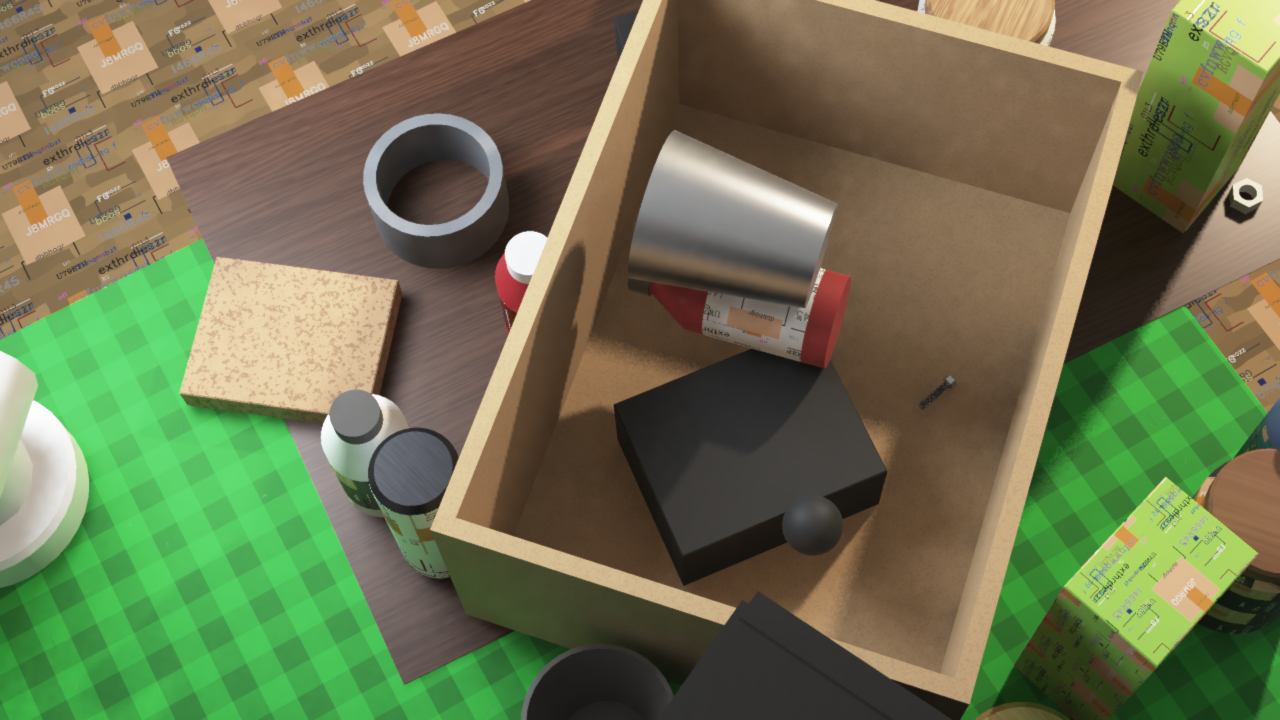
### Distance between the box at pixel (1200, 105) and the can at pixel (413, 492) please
The distance is about 52.9 centimetres.

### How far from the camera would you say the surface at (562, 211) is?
108.1 centimetres from the camera.

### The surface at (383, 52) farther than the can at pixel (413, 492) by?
Just about 104.5 centimetres.

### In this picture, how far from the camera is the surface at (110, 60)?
Close to 210.5 centimetres.

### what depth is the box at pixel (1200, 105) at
The camera is 113.2 centimetres from the box at pixel (1200, 105).

